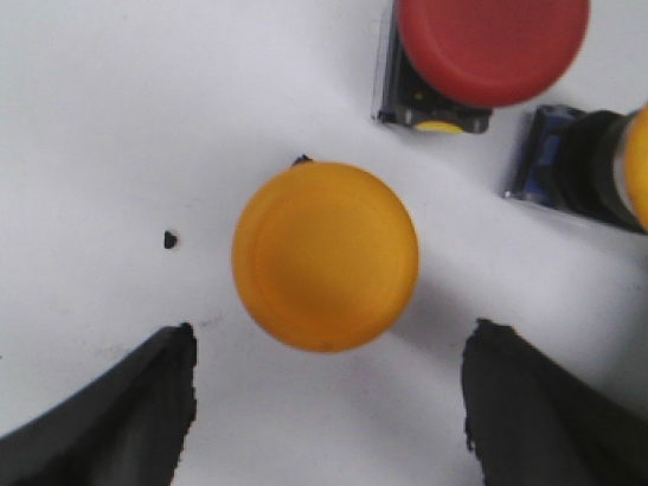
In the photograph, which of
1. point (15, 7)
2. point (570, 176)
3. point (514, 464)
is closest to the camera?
point (514, 464)

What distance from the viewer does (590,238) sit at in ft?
0.642

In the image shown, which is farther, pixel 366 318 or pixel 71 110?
pixel 71 110

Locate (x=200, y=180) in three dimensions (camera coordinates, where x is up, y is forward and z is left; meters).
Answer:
(0.020, 0.188, 0.040)

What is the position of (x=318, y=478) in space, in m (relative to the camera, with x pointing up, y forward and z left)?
(-0.080, 0.199, 0.002)

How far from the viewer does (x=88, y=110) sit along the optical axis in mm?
185

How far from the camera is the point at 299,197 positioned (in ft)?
0.378

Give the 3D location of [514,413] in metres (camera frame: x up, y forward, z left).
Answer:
(-0.029, 0.099, -0.032)

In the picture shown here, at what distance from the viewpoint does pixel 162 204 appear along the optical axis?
0.189m

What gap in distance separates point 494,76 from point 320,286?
0.178 feet

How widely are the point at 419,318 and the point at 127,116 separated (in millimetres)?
116

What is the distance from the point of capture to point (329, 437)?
0.198m

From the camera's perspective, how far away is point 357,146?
189 mm

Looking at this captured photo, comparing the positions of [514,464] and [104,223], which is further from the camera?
[104,223]

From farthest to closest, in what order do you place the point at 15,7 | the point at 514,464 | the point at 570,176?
the point at 15,7, the point at 570,176, the point at 514,464

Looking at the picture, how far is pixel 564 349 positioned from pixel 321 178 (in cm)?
12.7

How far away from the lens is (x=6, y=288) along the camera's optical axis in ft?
0.623

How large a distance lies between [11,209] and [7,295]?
0.028 m

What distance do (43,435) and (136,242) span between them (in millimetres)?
117

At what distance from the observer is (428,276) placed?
0.639 ft

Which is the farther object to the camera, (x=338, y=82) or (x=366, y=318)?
(x=338, y=82)

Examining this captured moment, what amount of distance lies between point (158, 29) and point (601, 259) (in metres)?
0.163

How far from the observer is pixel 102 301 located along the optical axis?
7.53 inches
